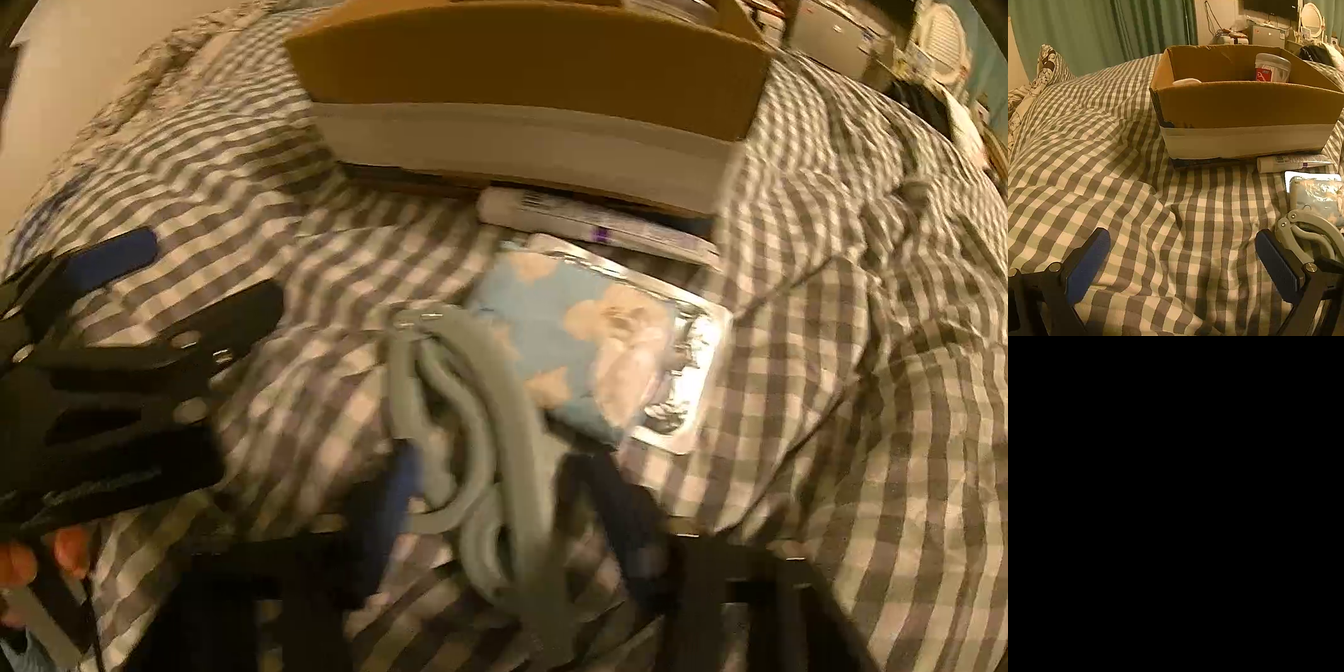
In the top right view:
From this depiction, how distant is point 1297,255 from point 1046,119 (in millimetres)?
474

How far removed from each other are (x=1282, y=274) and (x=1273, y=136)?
0.470 ft

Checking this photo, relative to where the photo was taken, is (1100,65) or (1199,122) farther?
(1100,65)

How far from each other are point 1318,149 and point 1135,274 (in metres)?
0.256

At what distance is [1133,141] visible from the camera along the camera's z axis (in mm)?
269

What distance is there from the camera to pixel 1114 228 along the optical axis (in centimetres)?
12.5

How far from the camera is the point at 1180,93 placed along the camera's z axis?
0.136m

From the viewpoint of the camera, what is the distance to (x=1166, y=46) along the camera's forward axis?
72.36 inches

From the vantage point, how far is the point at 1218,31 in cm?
158.5

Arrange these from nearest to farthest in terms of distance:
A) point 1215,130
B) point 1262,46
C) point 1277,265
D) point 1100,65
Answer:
point 1277,265
point 1215,130
point 1262,46
point 1100,65

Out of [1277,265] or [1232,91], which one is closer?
[1277,265]

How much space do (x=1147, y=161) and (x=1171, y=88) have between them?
13.0 centimetres

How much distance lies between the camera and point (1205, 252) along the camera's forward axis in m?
0.147

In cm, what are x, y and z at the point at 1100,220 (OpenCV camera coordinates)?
(-5.7, 3.9, 12.0)

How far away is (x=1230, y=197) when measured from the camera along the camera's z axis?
186 millimetres

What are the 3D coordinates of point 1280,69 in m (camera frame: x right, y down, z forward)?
(0.166, -0.163, 0.215)

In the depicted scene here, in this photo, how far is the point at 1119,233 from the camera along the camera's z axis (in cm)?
12.5

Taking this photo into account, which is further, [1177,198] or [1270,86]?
[1177,198]

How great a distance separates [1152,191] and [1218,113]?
0.108m

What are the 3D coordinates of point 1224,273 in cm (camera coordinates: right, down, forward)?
(4.0, 8.9, 12.6)

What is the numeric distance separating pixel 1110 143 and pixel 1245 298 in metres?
0.231

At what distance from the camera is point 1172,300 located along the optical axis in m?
0.097

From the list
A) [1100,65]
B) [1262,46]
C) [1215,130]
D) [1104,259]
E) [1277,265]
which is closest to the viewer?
[1277,265]
